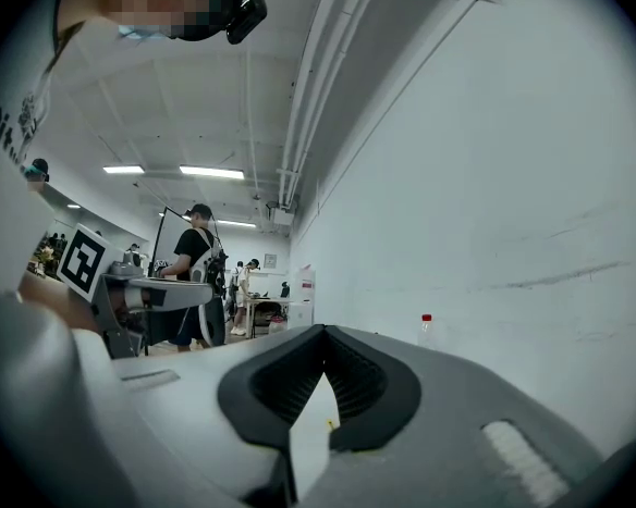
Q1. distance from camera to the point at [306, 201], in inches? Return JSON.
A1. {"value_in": 127.8}

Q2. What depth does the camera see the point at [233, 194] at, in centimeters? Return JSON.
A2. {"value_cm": 396.2}

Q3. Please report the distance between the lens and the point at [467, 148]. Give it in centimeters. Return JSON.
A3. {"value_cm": 36.0}

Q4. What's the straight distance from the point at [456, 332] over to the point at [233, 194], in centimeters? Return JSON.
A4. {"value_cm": 482.3}

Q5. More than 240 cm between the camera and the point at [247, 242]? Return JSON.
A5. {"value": true}

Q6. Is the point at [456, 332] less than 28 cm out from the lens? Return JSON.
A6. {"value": false}

